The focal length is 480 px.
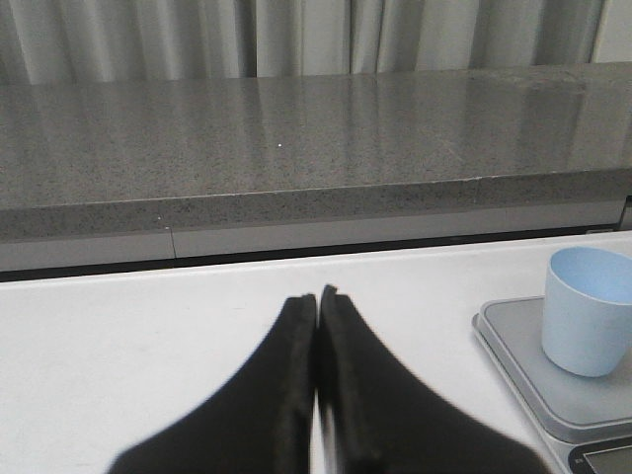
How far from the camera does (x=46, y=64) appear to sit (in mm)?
1031

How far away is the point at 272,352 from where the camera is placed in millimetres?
92

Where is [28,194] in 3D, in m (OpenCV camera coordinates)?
(-0.335, -0.024, 0.566)

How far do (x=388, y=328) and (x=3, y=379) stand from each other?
14.28 inches

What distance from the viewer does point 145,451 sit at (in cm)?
6.1

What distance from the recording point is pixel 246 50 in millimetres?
1082

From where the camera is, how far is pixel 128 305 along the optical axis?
533 mm

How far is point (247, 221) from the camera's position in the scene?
57.8 cm

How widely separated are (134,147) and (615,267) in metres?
0.603

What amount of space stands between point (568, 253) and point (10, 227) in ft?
1.856

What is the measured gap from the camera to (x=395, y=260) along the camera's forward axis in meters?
0.604

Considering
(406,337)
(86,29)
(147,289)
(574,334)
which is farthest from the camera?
(86,29)

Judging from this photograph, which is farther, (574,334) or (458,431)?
(574,334)

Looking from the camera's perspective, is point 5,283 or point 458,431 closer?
point 458,431

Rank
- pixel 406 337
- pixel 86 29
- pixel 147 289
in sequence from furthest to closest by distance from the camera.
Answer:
pixel 86 29 > pixel 147 289 > pixel 406 337

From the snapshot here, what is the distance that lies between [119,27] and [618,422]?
3.531 feet

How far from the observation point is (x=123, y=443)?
381mm

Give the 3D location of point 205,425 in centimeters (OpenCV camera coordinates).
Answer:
(-1.5, 2.9, 6.7)

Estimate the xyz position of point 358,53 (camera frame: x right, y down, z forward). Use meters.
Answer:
(0.096, -0.366, 1.102)

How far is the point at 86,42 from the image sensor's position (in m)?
1.026

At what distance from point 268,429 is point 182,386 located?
0.402 metres

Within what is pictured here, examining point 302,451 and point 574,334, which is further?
point 574,334

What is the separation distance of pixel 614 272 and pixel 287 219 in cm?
33.8
